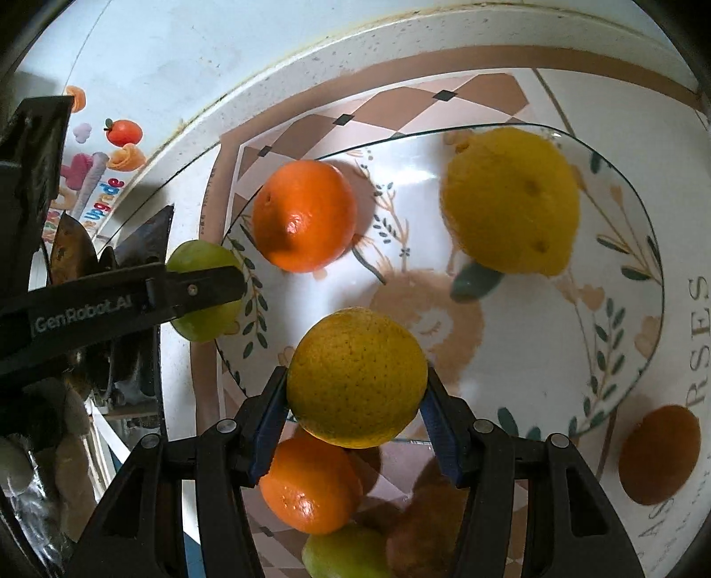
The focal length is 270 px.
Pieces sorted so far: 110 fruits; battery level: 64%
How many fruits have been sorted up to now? 110 fruits
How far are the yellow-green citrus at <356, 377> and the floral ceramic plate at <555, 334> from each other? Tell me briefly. Roughly 10.0cm in a straight line.
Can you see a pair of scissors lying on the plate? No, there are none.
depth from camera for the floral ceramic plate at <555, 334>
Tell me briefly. It's 10.7cm away.
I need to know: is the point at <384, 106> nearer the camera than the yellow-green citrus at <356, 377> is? Nope
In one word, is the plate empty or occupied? Occupied
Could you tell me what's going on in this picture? A black gripper holds a round yellow fruit over the edge of a white plate decorated with leaves and hearts. An orange fruit and another yellow fruit rest on the plate, and more round items in orange, green and brown sit around it on a patterned surface.
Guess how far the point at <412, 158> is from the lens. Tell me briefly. It's about 13.6cm away.
